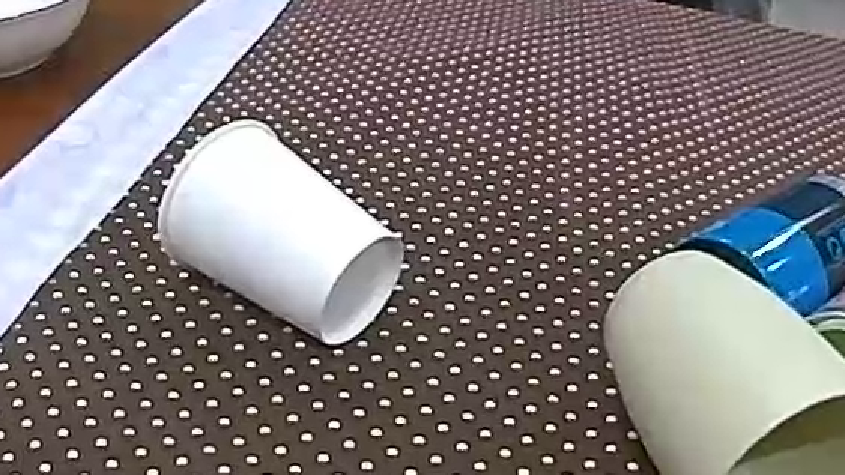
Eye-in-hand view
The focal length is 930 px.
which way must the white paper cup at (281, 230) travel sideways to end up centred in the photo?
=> right
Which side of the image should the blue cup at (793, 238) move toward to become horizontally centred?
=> left
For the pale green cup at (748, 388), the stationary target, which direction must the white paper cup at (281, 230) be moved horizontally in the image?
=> right
